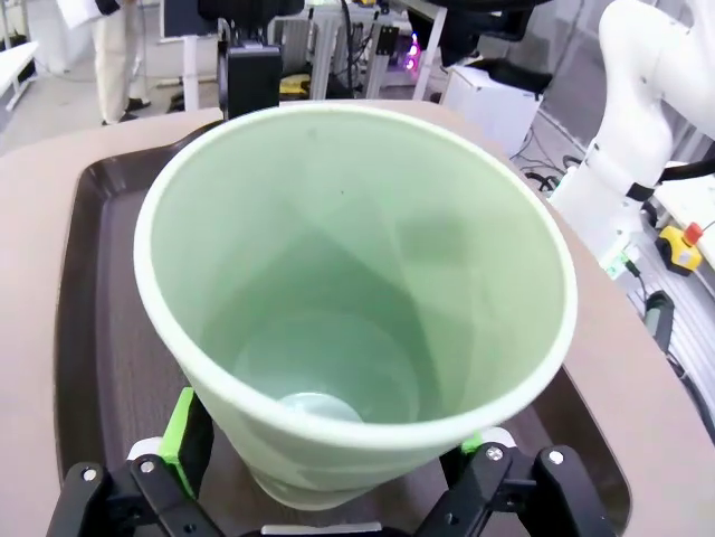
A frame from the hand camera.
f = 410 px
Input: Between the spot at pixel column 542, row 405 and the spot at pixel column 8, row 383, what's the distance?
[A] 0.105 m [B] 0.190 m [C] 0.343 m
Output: [C] 0.343 m
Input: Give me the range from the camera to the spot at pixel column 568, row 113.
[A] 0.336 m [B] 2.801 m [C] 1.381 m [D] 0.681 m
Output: [B] 2.801 m
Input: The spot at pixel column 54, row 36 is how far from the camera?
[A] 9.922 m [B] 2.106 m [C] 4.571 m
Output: [B] 2.106 m
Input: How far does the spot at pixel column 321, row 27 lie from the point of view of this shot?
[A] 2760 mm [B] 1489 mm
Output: [B] 1489 mm
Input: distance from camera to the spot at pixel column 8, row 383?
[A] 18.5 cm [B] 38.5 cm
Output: [A] 18.5 cm
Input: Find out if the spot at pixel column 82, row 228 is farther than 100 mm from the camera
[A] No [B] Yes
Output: [B] Yes
